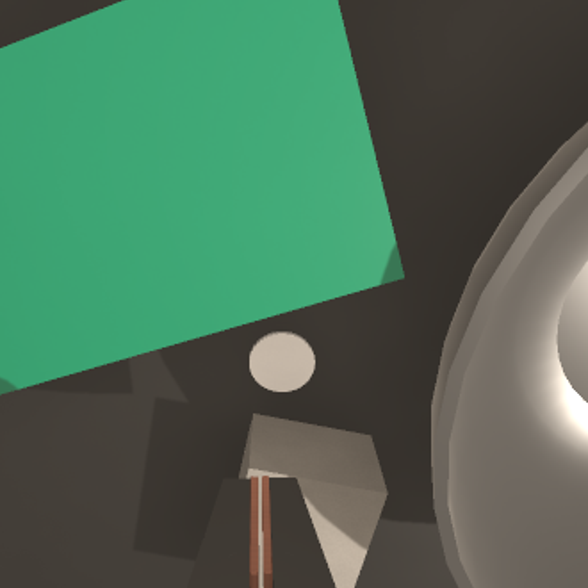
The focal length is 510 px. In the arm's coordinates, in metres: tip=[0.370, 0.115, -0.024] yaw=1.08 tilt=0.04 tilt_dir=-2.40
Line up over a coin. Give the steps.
Coin: at (282, 362)
Going straight down, the gripper lands at: (264, 402)
Offset right in the picture ≈ 0.007 m
Offset up in the picture ≈ 0.017 m
Picture right, in the arm's axes = (cos(yaw), sin(yaw)) = (cos(1.08), sin(1.08)) = (0.471, 0.882)
Picture up, in the arm's axes = (-sin(yaw), cos(yaw)) = (-0.882, 0.471)
Move = offset right × picture right + offset up × picture up = 0.007 × (0.471, 0.882) + 0.017 × (-0.882, 0.471) = (-0.012, 0.014) m
New position = tip + move = (0.370, 0.115) + (-0.012, 0.014) = (0.358, 0.129) m
Length of the move = √((-0.012)² + 0.014²) = 0.018 m
Lined up before moving (within 0.02 m)? 0.018 < 0.02, so yes
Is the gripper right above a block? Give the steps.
Block: at (326, 487)
Going straight down, the gripper lands at: (264, 402)
Offset right in the picture ≈ 0.020 m
Offset up in the picture ≈ -0.011 m
Picture right, in the arm's axes = (cos(yaw), sin(yaw)) = (cos(1.08), sin(1.08)) = (0.471, 0.882)
Picture up, in the arm's axes = (-sin(yaw), cos(yaw)) = (-0.882, 0.471)
Move = offset right × picture right + offset up × picture up = 0.020 × (0.471, 0.882) + (-0.011) × (-0.882, 0.471) = (0.019, 0.012) m
New position = tip + move = (0.370, 0.115) + (0.019, 0.012) = (0.389, 0.127) m
Length of the move = √(0.019² + 0.012²) = 0.022 m
Lined up (within 0.02 m)? 0.022 ≥ 0.02, so no
